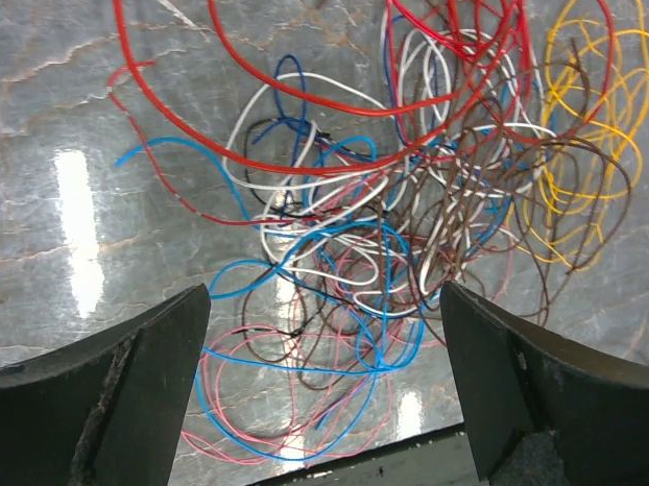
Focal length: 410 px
(1) the point at column 239, row 23 or the point at column 203, row 416 nearer to camera
Solution: The point at column 239, row 23
(2) When you look at this picture and think about how far things are from the camera, which would you say is nearer, the point at column 275, row 137 or the point at column 64, row 464?
Solution: The point at column 64, row 464
(3) Camera distance of the point at column 590, row 324?
Solution: 15.2in
(4) From where the camera sits, does the point at column 61, row 258 lie nearer than the point at column 559, row 122? True or false?
Solution: True
(5) how far between the point at column 203, row 416 and the point at column 239, row 23
Solution: 9.4in
